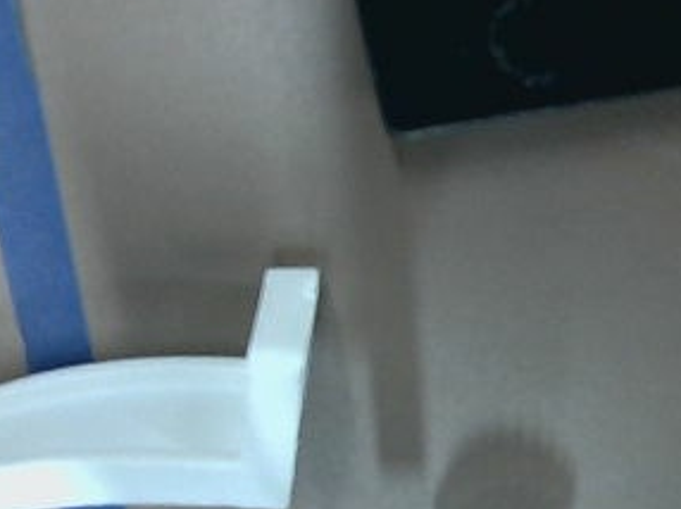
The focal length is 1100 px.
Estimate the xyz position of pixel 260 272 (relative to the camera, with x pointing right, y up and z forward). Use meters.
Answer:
(-0.012, -0.003, 0.171)

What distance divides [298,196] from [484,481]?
0.190ft

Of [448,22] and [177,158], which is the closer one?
[448,22]

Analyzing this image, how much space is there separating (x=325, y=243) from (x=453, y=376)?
3.0cm

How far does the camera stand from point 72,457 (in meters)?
0.16

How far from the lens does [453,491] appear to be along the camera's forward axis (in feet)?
0.60

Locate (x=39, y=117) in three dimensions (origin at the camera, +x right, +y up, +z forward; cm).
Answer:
(-4.2, 1.9, 16.4)

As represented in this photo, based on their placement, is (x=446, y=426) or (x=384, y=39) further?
(x=446, y=426)

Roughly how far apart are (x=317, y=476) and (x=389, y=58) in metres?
0.07

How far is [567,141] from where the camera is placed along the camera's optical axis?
0.520 ft

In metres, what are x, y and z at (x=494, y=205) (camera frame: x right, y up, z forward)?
(0.023, 0.007, 0.163)

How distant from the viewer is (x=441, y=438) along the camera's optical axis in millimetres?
180

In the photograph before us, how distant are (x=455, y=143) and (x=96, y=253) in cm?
5.6

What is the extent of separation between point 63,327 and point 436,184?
0.06 metres

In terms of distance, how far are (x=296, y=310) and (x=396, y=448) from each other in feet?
0.12

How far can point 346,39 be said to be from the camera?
0.511 feet

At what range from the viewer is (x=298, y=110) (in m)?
0.16

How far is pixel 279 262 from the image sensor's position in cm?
17.0

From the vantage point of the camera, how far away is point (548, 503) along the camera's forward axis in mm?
183

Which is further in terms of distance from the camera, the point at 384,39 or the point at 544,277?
the point at 544,277

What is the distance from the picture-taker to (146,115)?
0.534 ft
